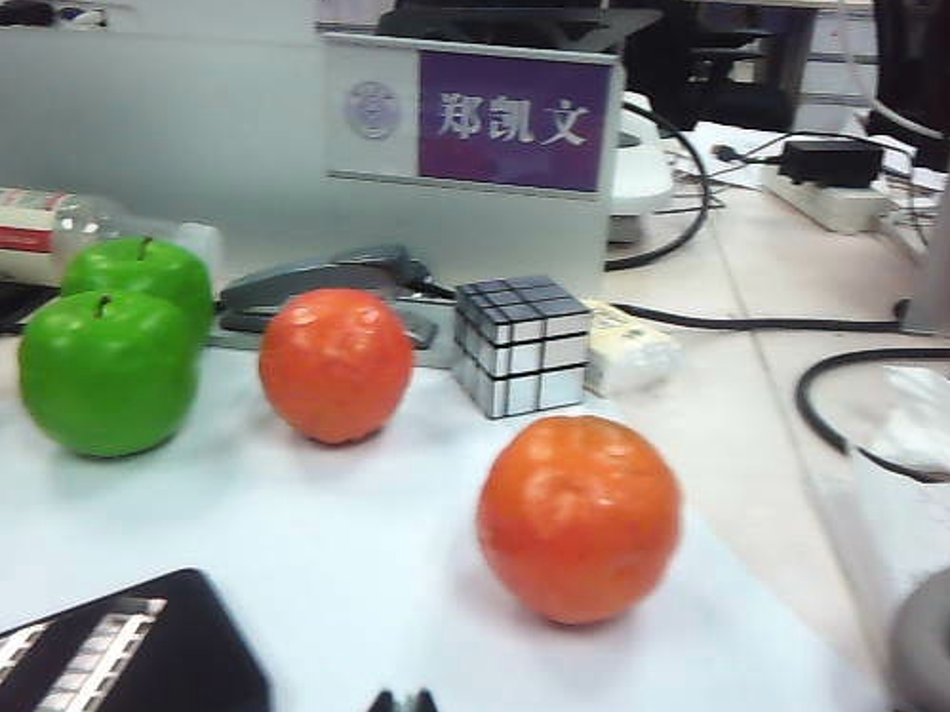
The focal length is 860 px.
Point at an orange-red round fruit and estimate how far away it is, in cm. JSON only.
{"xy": [579, 499], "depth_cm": 29.7}
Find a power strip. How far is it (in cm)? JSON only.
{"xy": [846, 210], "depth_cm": 78.8}
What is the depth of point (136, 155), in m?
0.600
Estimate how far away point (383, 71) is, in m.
0.547
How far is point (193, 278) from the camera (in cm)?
47.8
